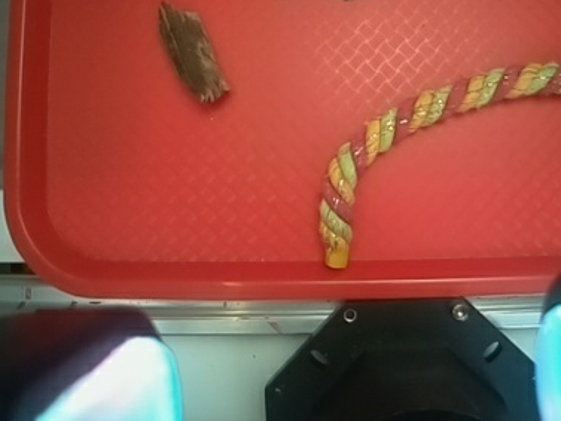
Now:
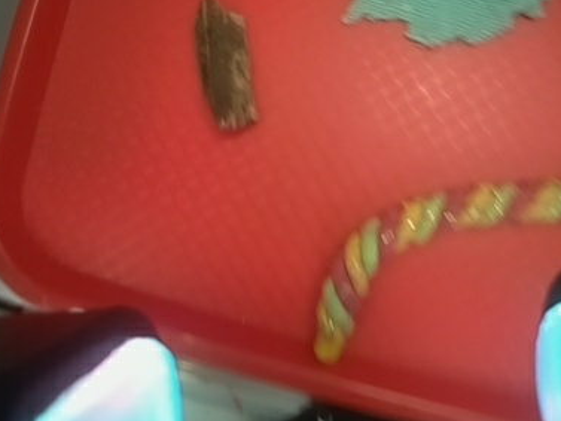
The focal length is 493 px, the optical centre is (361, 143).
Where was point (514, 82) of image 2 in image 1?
[428, 7]
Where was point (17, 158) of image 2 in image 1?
[38, 178]
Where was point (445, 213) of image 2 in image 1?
[400, 121]
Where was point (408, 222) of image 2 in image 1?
[373, 137]
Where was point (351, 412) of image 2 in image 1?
[371, 305]
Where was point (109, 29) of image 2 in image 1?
[88, 53]
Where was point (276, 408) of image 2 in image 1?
[309, 323]
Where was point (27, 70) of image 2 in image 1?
[29, 103]
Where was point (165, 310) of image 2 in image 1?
[196, 267]
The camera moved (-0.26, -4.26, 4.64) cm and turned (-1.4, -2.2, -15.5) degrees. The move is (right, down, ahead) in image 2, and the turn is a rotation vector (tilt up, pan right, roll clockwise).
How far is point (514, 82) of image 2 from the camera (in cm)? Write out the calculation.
Match in image 1: (428, 7)
Lens distortion: small
Corrected for the turn = (428, 7) rotated by (1.4, 2.2, 15.5) degrees = (484, 19)
Parallax in y = 19 − 82 = -63 px
Pixels from centre = 19 − 143 = -124 px
Depth = (focal length × move down − pixels from centre × move ahead) ÷ parallax = (493 × (-4.26) − (-124) × 4.64) ÷ (-63) = (-2100.18 − (-575.36)) ÷ (-63) = -1524.82 ÷ (-63) = 24.2 cm
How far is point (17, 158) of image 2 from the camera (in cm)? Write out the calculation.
Match in image 1: (38, 178)
Lens distortion: too large to triangulate
Depth ≈ 23.3 cm
